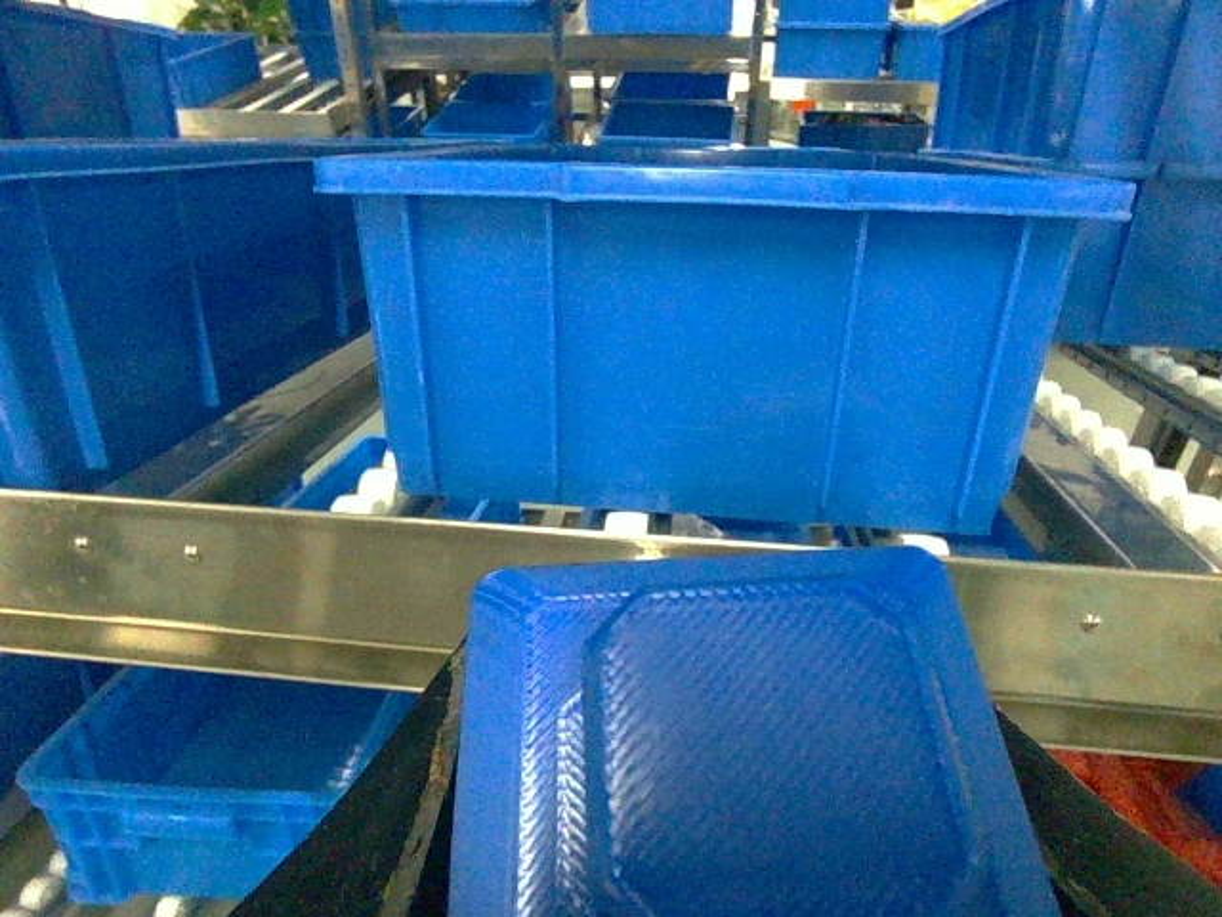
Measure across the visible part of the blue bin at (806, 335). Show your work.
Physical size ≈ 30.6 cm
Edge pixels: (373, 306), (1045, 352)
Size in the image = √((1045 - 373)² + (352 - 306)²) = 674 px
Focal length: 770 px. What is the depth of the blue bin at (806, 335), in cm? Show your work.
Distance from the camera = focal length × physical size / size in the image = 770 × 30.6 / 674 = 35.0 cm
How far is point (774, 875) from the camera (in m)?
0.060
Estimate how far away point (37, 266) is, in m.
0.353
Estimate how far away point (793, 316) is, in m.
0.341
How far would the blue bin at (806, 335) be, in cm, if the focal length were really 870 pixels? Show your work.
Distance from the camera = focal length × physical size / size in the image = 870 × 30.6 / 674 = 39.5 cm
